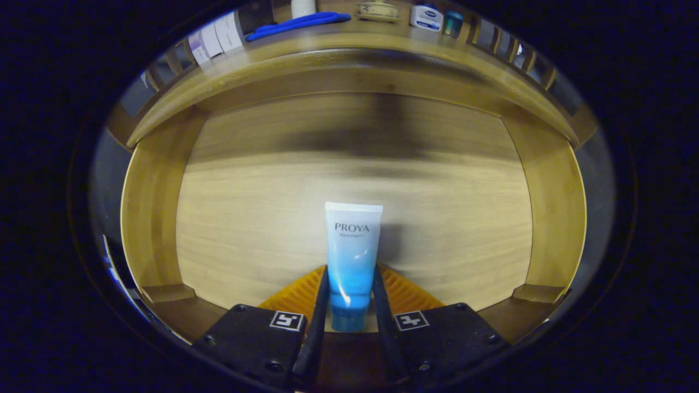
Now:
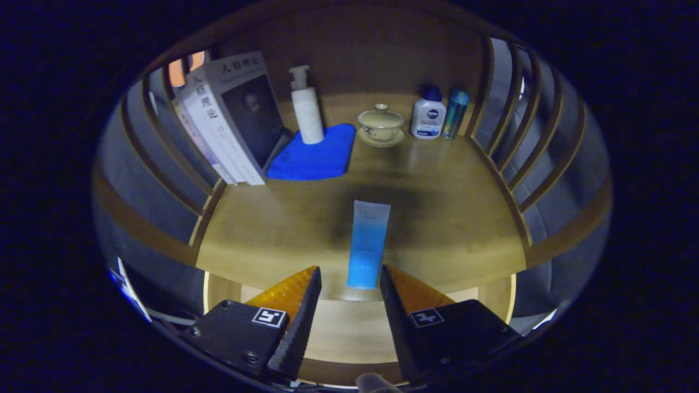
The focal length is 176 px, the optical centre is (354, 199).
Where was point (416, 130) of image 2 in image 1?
[415, 21]
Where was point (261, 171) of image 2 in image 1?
[243, 36]
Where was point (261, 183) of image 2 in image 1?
[238, 46]
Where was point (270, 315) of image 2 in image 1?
on the gripper
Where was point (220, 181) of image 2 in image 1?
[194, 63]
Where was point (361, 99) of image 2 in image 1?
out of view
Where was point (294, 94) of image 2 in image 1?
out of view
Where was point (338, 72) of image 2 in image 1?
out of view
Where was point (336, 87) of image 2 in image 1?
out of view
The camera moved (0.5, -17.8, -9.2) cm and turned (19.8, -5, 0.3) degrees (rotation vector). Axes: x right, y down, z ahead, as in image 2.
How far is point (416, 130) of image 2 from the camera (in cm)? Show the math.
Match in image 1: (415, 21)
Lens distortion: too large to triangulate
Depth: about 31.3 cm
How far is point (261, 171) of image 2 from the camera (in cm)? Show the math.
Match in image 1: (243, 36)
Lens distortion: too large to triangulate
Depth: about 26.7 cm
